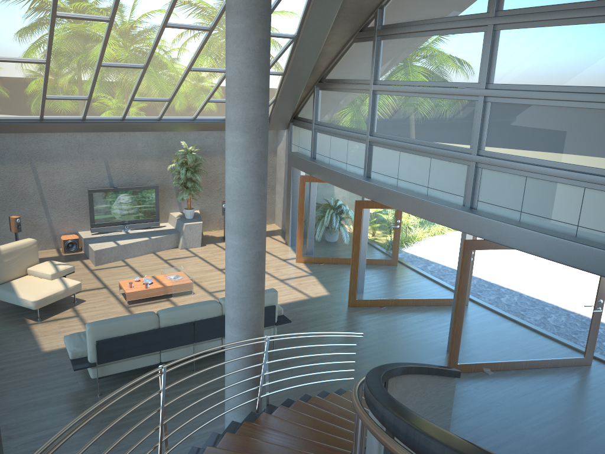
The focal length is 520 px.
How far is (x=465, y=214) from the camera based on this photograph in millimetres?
7168

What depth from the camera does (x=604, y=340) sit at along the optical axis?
28.1 feet

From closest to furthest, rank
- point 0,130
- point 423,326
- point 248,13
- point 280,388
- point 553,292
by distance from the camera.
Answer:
point 248,13, point 280,388, point 553,292, point 423,326, point 0,130

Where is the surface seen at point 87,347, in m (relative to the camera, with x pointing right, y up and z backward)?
(-2.72, -1.53, -6.63)

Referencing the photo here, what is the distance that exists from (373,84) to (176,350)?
549 cm

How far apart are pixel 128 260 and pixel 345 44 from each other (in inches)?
251

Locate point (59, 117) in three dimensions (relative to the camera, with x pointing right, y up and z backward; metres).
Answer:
(-4.74, 2.14, -10.21)

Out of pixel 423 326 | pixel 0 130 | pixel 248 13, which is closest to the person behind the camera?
pixel 248 13

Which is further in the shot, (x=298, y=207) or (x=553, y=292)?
(x=298, y=207)

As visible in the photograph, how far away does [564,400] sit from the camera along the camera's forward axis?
6.89 m

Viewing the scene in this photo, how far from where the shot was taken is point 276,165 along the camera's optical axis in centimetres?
1439

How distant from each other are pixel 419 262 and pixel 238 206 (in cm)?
557

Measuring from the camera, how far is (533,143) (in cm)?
651

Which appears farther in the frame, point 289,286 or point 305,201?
point 305,201

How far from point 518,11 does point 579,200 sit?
2.44 meters

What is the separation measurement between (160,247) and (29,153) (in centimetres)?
341

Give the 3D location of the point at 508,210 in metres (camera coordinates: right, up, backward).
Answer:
(2.72, 0.21, -6.91)

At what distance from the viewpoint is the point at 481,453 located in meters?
1.44

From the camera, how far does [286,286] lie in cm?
1034

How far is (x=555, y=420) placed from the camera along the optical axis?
6470 mm

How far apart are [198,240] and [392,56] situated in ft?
20.8

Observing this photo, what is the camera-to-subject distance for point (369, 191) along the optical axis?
9.05 metres

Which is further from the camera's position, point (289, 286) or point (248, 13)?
point (289, 286)
